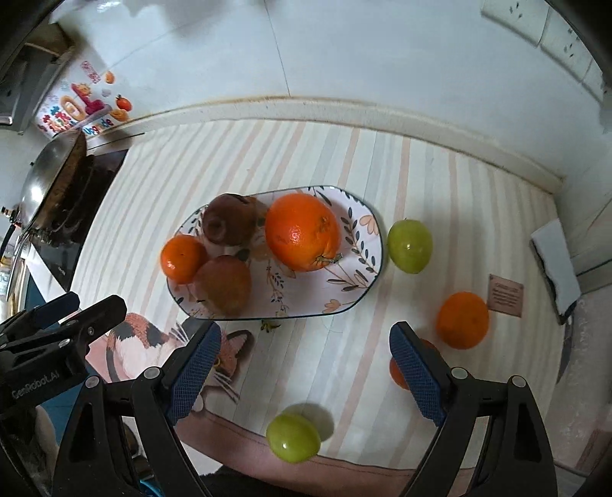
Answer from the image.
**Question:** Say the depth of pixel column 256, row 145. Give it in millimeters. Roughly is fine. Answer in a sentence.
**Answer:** I'd estimate 364 millimeters.

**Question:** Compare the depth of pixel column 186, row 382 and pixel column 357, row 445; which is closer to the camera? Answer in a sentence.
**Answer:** It looks like pixel column 186, row 382 is nearer.

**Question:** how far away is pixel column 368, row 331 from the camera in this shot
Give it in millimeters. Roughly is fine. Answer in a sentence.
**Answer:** That's 254 millimeters.

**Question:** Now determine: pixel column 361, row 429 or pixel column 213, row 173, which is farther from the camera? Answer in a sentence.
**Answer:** Pixel column 213, row 173 is more distant.

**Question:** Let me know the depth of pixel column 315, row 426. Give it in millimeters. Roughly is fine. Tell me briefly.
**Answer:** About 227 millimeters.

